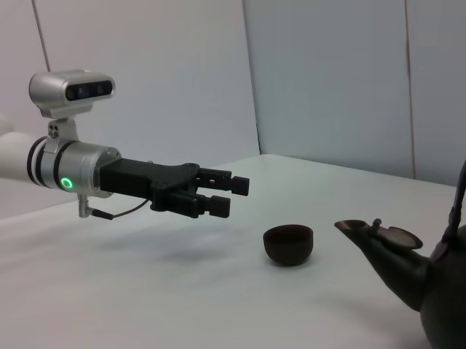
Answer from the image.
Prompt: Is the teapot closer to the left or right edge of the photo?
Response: Right

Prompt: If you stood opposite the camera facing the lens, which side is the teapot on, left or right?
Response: Left

